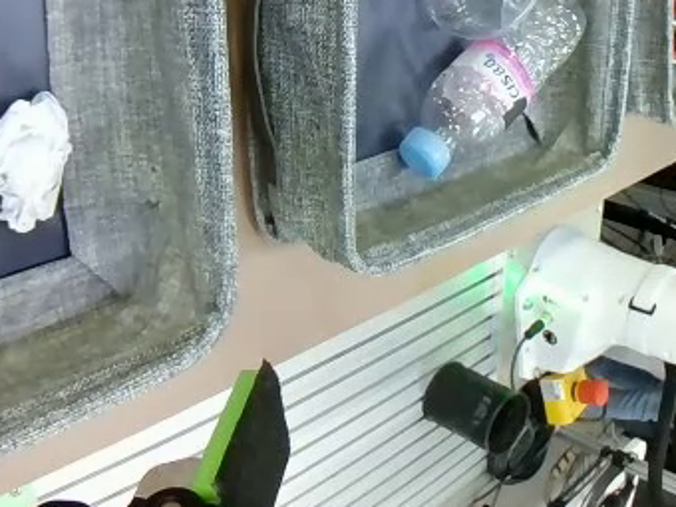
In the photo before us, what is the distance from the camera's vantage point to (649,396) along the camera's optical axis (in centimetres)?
98.7

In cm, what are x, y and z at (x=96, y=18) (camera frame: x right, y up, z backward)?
(-10.8, 10.0, -29.4)

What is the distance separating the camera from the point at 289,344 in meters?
0.460

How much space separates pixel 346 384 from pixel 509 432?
241 millimetres

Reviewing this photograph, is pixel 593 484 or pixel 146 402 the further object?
pixel 593 484

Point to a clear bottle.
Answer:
(486, 84)

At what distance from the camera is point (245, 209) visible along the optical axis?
39.8 centimetres

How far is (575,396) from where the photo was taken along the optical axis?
0.982m

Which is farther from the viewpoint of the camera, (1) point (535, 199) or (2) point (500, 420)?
(2) point (500, 420)

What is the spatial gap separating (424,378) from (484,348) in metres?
0.111

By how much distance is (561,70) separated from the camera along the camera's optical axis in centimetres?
51.9

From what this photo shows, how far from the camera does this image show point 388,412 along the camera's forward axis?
80.7 cm

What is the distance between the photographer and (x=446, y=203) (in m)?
0.455

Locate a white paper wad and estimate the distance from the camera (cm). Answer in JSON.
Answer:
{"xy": [8, 156], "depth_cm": 26.2}

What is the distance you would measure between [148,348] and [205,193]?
0.072 meters

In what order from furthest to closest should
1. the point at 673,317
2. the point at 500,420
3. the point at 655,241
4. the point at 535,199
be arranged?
the point at 655,241, the point at 500,420, the point at 673,317, the point at 535,199

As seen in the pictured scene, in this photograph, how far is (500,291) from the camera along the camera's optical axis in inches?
34.63

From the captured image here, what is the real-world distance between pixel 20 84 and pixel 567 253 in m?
0.738

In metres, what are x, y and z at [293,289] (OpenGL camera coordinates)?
(-0.028, -0.022, -0.448)
